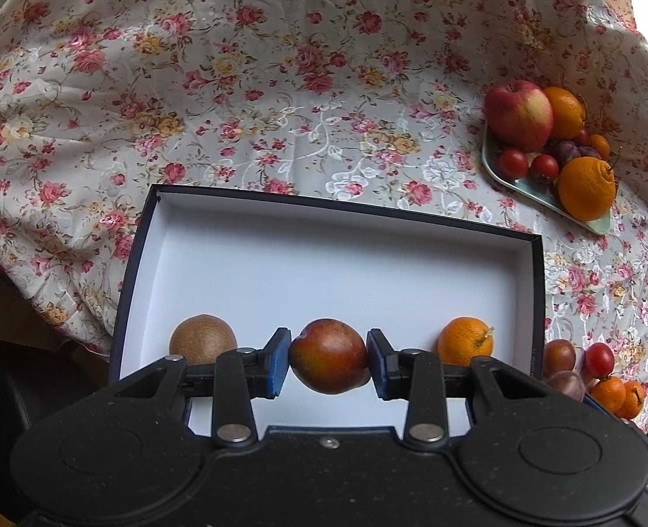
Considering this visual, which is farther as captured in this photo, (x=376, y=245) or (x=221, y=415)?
(x=376, y=245)

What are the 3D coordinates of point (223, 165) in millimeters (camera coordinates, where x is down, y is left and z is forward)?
(-91, 94, 286)

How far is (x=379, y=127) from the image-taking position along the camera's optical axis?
1.002ft

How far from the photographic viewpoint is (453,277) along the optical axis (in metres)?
0.251

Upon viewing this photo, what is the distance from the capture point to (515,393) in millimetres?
76

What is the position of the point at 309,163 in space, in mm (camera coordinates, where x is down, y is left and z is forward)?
(-90, 13, 287)

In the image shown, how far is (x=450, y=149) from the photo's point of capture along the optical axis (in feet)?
0.983

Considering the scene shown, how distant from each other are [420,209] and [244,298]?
0.543 ft

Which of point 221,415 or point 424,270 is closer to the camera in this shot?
point 221,415

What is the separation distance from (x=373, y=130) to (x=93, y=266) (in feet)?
1.014

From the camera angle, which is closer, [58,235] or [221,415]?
[221,415]

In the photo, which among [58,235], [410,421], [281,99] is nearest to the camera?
[410,421]

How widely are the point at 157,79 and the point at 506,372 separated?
0.331 metres

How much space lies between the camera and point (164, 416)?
0.201 feet

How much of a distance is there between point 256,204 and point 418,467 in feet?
0.731

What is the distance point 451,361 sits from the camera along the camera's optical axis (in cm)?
21.1

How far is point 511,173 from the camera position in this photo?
273 mm

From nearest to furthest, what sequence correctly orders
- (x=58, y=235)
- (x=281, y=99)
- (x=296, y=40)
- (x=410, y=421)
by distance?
(x=410, y=421)
(x=58, y=235)
(x=296, y=40)
(x=281, y=99)

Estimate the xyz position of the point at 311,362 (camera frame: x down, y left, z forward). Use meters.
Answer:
(0.038, 0.005, 0.123)

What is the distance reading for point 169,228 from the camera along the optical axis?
0.861ft

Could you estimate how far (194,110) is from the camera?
0.288 m

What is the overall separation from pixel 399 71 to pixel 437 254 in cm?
20.7

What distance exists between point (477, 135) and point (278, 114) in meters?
0.212
